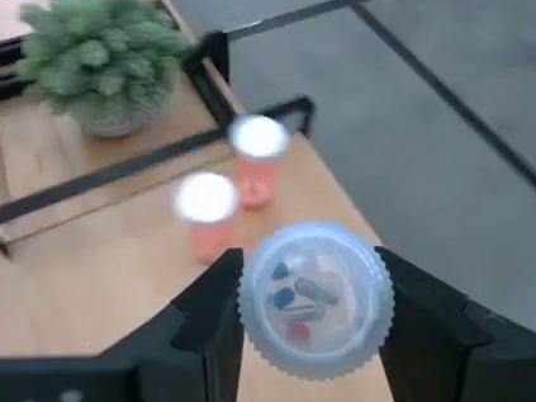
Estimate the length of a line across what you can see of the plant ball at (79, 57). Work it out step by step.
Real size ~ 14.1 cm
Edges: (23, 57), (184, 57)
Apparent size = 184 - 23 = 161 px
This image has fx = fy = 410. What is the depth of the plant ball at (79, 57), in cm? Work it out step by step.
Distance = focal length * real size / apparent size = 410 * 14.1 / 161 = 35.9 cm
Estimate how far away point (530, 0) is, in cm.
199.5
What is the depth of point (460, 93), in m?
1.617
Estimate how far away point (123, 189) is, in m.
0.253
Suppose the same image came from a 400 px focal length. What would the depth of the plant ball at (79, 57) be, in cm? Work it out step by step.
Distance = focal length * real size / apparent size = 400 * 14.1 / 161 = 35.0 cm
